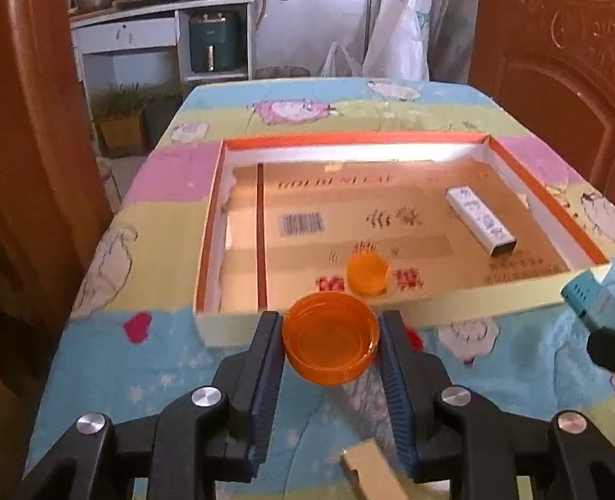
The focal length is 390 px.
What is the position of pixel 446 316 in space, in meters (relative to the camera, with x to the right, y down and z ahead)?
(0.088, 0.043, 0.235)

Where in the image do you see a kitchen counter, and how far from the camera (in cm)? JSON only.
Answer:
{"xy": [159, 7], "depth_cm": 134.0}

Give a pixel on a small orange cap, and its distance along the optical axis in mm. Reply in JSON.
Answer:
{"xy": [369, 275], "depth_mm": 263}

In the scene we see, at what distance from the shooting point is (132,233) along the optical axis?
306mm

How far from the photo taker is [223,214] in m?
0.331

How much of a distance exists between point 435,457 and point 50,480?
0.250ft

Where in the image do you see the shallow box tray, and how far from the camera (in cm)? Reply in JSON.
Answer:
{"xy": [464, 306], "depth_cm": 23.1}

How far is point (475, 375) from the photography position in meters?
0.211

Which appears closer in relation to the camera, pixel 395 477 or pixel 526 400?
pixel 395 477

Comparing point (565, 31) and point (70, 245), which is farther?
point (565, 31)

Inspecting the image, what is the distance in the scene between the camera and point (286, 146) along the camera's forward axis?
15.36 inches

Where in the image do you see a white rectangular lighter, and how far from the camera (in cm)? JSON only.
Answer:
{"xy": [481, 219], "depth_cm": 30.4}

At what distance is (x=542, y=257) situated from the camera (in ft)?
0.941

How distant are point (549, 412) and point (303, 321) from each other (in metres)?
0.174

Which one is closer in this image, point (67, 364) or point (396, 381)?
point (396, 381)

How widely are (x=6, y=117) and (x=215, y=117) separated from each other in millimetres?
361

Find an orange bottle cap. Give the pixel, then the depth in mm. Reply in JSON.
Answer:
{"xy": [330, 338], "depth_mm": 121}

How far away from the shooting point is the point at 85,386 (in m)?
0.200

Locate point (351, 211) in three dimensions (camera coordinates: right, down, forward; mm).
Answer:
(37, -33, 330)

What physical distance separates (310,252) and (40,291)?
20.5 cm

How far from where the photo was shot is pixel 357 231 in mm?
312

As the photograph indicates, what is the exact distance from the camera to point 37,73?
198 mm
